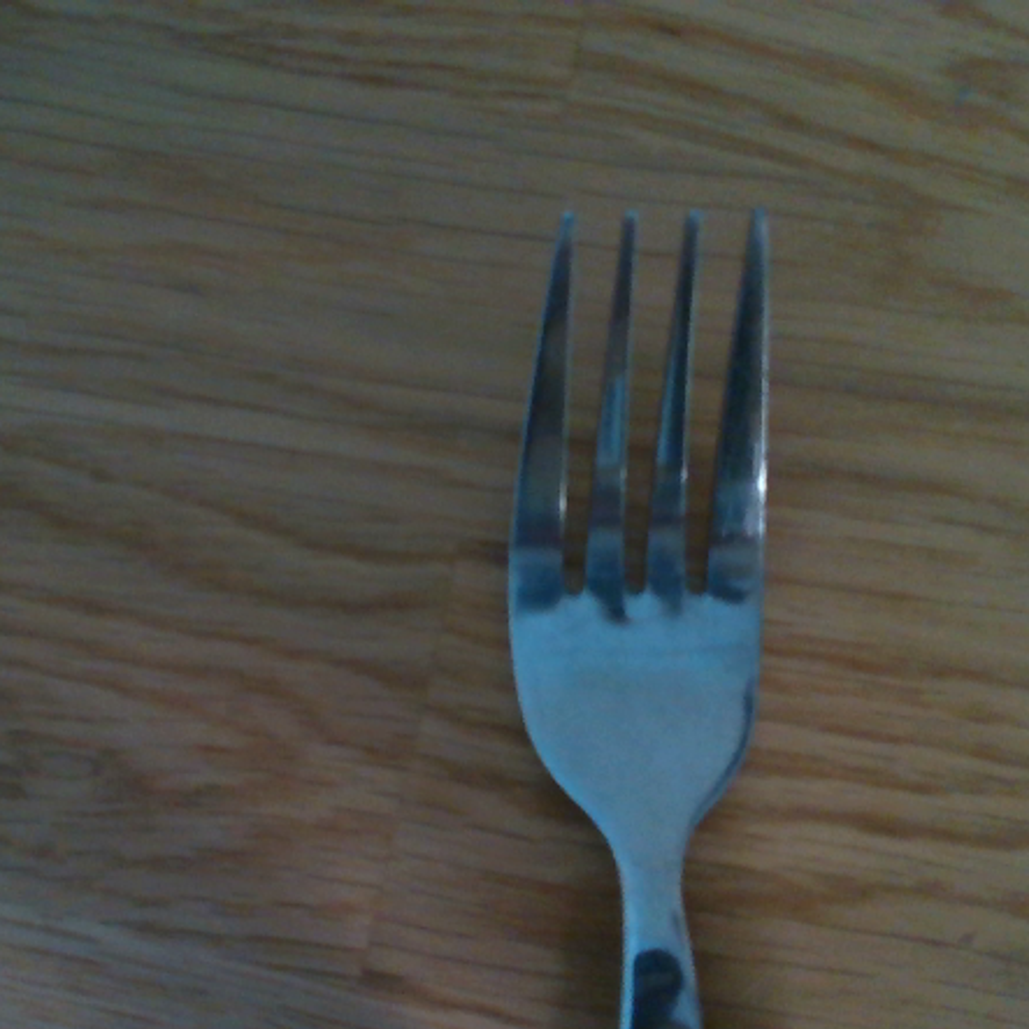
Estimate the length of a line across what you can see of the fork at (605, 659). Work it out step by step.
Physical size ≈ 2.6 cm
Opposite edges: (512, 656), (758, 665)
Apparent size = √((758 − 512)² + (665 − 656)²) = 246 px
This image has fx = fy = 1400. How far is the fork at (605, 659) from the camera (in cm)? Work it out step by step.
Depth = focal length × physical size ÷ apparent size = 1400 × 2.6 ÷ 246 = 14.8 cm
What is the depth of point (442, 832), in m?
0.154
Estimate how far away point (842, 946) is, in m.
0.151
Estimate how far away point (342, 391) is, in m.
0.163
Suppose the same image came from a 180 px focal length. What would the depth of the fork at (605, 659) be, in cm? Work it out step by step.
Depth = focal length × physical size ÷ apparent size = 180 × 2.6 ÷ 246 = 1.9 cm
